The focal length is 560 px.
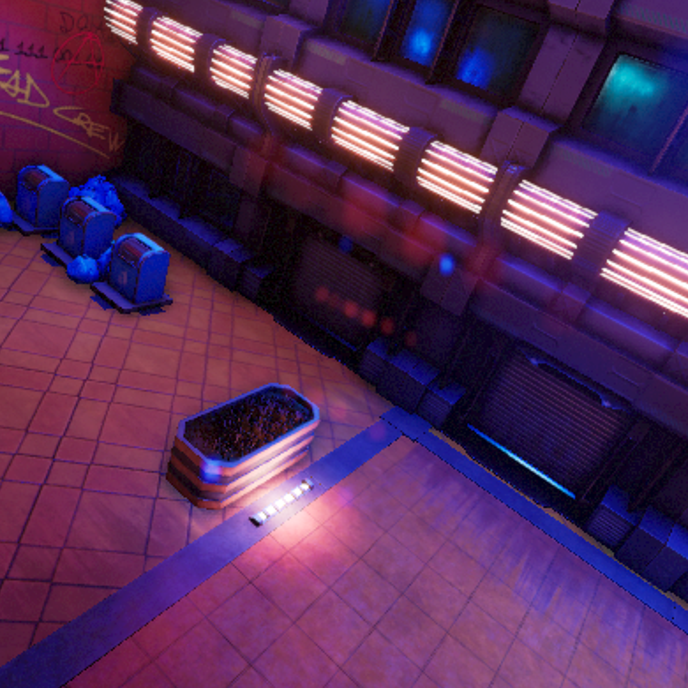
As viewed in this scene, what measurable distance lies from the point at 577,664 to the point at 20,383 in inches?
335

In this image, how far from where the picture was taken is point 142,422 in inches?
327

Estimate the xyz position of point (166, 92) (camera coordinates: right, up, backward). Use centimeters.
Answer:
(-405, 573, -1302)

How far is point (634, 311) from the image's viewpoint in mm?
8790

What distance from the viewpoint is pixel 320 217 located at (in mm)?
11177

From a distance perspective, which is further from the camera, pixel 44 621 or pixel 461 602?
pixel 461 602

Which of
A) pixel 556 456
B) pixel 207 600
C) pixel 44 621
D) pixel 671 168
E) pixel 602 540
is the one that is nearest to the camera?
pixel 44 621

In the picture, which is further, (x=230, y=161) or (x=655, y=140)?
(x=230, y=161)

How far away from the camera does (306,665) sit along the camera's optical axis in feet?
19.7

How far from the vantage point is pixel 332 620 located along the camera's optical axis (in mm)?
6565

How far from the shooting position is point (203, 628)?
5975 mm

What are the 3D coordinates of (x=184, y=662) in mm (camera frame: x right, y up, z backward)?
(-1599, -3200, -5618)

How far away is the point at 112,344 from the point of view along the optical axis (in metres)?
9.68

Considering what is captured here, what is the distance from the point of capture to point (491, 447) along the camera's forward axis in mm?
10779

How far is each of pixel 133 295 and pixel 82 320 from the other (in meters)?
1.09

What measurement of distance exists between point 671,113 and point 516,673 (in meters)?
7.90

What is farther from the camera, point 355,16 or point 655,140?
point 355,16

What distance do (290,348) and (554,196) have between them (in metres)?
5.76

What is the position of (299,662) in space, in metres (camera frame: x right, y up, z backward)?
(-0.48, -3.42, -6.00)

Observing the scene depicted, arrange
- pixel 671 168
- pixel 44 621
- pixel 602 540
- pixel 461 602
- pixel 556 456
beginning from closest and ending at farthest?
pixel 44 621 → pixel 461 602 → pixel 671 168 → pixel 602 540 → pixel 556 456

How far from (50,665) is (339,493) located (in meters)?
4.25

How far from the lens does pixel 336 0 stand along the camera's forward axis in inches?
415

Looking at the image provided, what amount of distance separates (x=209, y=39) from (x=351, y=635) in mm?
10674
